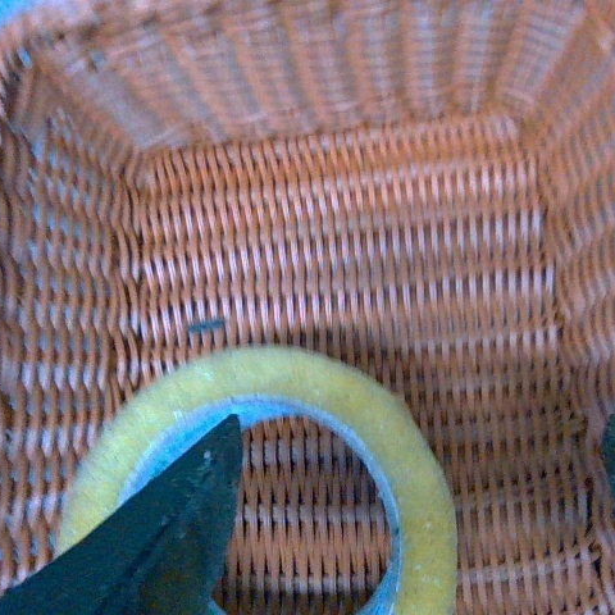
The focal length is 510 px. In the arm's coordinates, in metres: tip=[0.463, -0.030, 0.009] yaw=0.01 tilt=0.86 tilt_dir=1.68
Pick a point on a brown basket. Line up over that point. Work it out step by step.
Brown basket: pixel (465, 199)
Going straight down, the gripper lands at: (415, 443)
Gap right in the picture: about 0.021 m
Gap up in the picture: about 0.101 m
Picture right, in the arm's axes = (cos(yaw), sin(yaw)) = (cos(0.01), sin(0.01)) = (1.000, 0.010)
Picture up, in the arm's axes = (-sin(yaw), cos(yaw)) = (-0.010, 1.000)
Move = gap right * picture right + gap up * picture up = 0.021 * (1.000, 0.010) + 0.101 * (-0.010, 1.000) = (0.020, 0.101) m
Target = tip + move = (0.463, -0.030) + (0.020, 0.101) = (0.483, 0.071) m
Distance to move = sqrt(0.020^2 + 0.101^2) = 0.103 m
Lined up before moving (within 0.02 m)? 0.103 >= 0.02, so no
